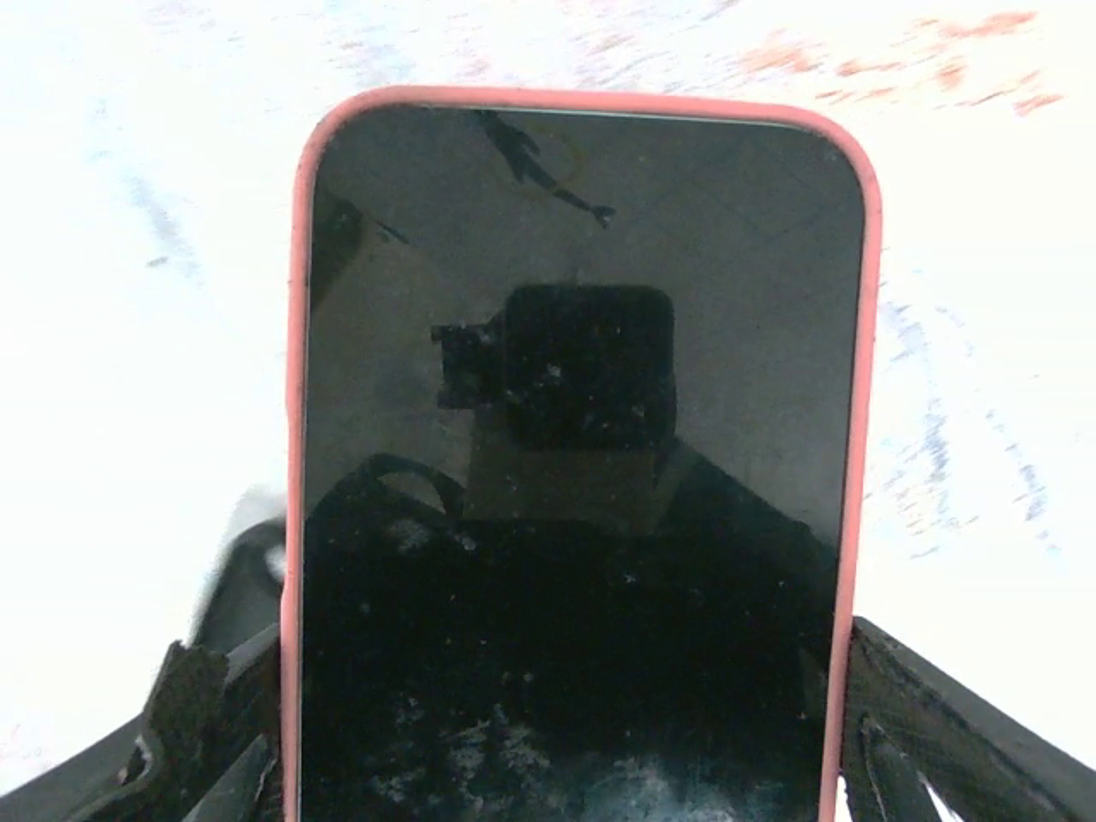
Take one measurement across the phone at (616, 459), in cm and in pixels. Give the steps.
Actual span ≈ 7.3 cm
Endpoints: (292, 451), (862, 466)
Apparent span = √((862 - 292)² + (466 - 451)²) = 570 px
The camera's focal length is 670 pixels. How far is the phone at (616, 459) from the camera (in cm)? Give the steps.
Distance from the camera = focal length · actual span / apparent span = 670 · 7.3 / 570 = 8.6 cm
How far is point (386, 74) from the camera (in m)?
0.157
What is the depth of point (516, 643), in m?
0.086
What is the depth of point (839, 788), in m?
0.090
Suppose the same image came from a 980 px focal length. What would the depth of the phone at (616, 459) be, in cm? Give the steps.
Distance from the camera = focal length · actual span / apparent span = 980 · 7.3 / 570 = 12.6 cm
